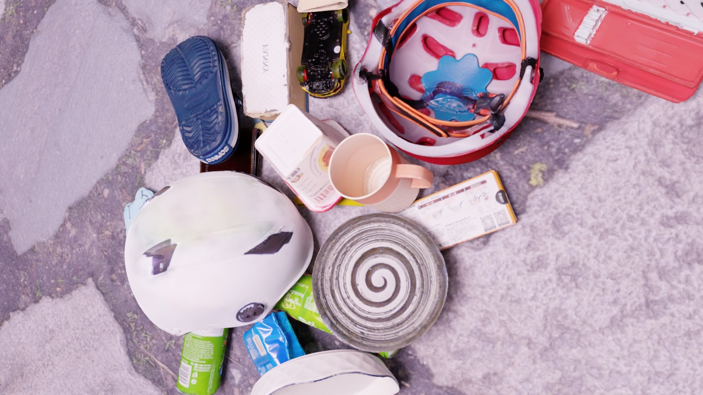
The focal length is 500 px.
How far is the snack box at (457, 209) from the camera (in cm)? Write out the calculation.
Edge pixels: (397, 214), (498, 174)
True size across the view ≈ 14.6 cm
Size in pixels = √((498 - 397)² + (214 - 174)²) = 109 px
Depth = focal length · true size / size in pixels = 500 · 14.6 / 109 = 67.0 cm
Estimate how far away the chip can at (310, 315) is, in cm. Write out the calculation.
Edge pixels: (300, 278), (391, 358)
True size across the view ≈ 17.3 cm
Size in pixels = √((391 - 300)² + (358 - 278)²) = 121 px
Depth = focal length · true size / size in pixels = 500 · 17.3 / 121 = 71.5 cm
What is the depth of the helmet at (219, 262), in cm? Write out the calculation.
Edge pixels: (124, 253), (313, 253)
True size across the view ≈ 25.8 cm
Size in pixels = 313 - 124 = 189 px
Depth = focal length · true size / size in pixels = 500 · 25.8 / 189 = 68.3 cm
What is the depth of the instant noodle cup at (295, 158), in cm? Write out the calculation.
Edge pixels: (266, 129), (341, 199)
True size across the view ≈ 13.9 cm
Size in pixels = √((341 - 266)² + (199 - 129)²) = 103 px
Depth = focal length · true size / size in pixels = 500 · 13.9 / 103 = 67.5 cm
